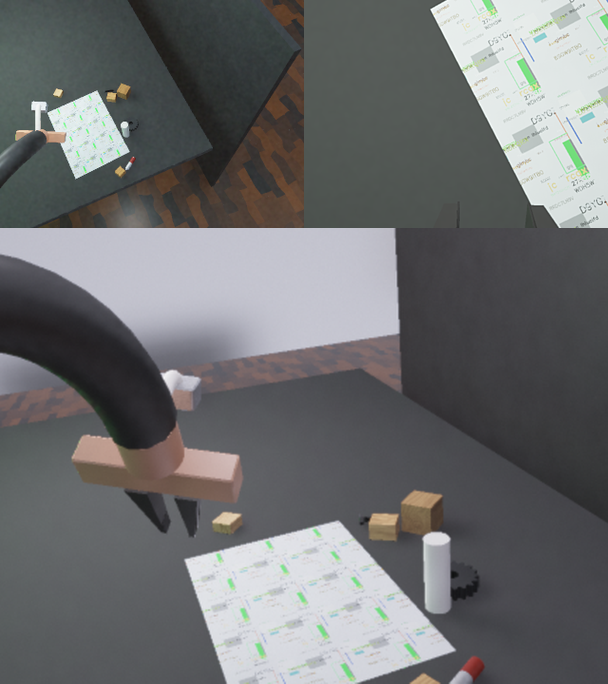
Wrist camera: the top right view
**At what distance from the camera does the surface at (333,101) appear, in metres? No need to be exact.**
roughly 0.27 m

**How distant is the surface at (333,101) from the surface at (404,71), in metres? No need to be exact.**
roughly 0.06 m

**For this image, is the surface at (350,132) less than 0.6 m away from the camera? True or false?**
true

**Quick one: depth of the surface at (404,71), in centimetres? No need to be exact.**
roughly 26 cm

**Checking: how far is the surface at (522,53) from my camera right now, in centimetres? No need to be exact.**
roughly 24 cm

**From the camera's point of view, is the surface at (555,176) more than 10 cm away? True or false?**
true

